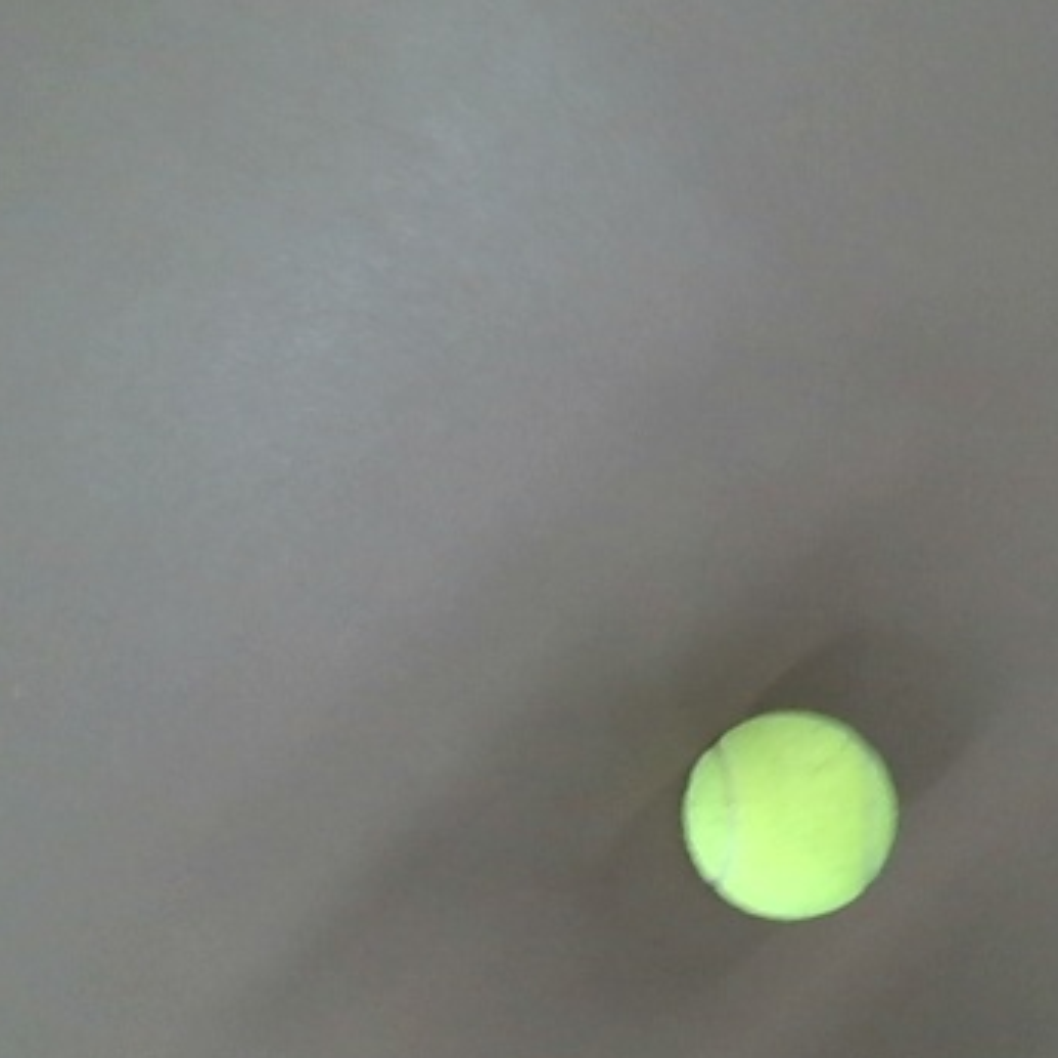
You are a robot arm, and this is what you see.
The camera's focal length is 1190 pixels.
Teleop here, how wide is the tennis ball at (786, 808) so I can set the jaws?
~6.6 cm.
